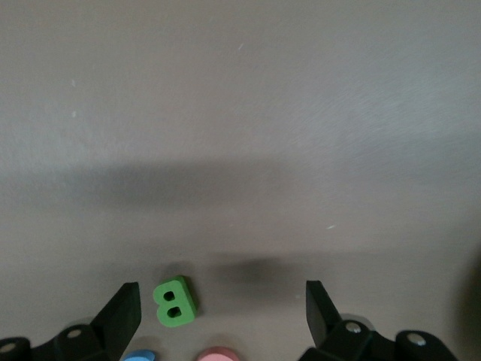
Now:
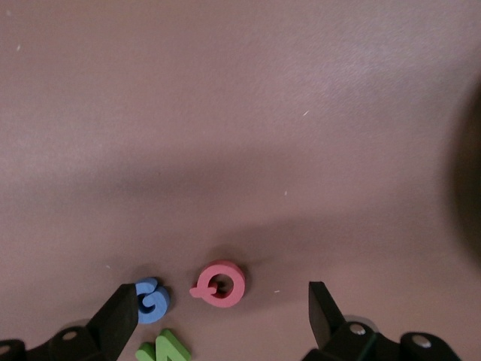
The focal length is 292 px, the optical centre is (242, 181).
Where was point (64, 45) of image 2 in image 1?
[116, 120]
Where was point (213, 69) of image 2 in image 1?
[251, 170]
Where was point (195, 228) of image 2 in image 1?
[204, 312]
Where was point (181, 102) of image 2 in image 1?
[215, 193]
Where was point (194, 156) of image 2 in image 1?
[217, 245]
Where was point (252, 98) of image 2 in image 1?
[283, 203]
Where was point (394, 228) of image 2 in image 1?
hidden
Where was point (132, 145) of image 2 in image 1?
[160, 223]
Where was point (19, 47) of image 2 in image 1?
[74, 114]
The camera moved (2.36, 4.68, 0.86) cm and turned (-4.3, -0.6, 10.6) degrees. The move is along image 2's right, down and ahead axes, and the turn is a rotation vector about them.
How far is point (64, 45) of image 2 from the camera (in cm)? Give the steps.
Match in image 1: (116, 120)
Lens distortion: small
Corrected for the turn = (116, 120) rotated by (4.3, 0.6, -10.6) degrees = (106, 122)
Shift in y = 122 - 45 = 77 px
Pixels from centre = 122 - 181 = -59 px
Depth = (focal length * move down - pixels from centre * move ahead) / shift = (292 * 4.68 - (-59) * 0.86) / 77 = (1366.56 - (-50.74)) / 77 = 1417.3 / 77 = 18.4 cm
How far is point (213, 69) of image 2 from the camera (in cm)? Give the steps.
Match in image 1: (251, 170)
Lens distortion: small
Corrected for the turn = (251, 170) rotated by (4.3, 0.6, -10.6) degrees = (250, 146)
Shift in y = 146 - 69 = 77 px
Pixels from centre = 146 - 181 = -35 px
Depth = (focal length * move down - pixels from centre * move ahead) / shift = (292 * 4.68 - (-35) * 0.86) / 77 = (1366.56 - (-30.1)) / 77 = 1396.66 / 77 = 18.1 cm
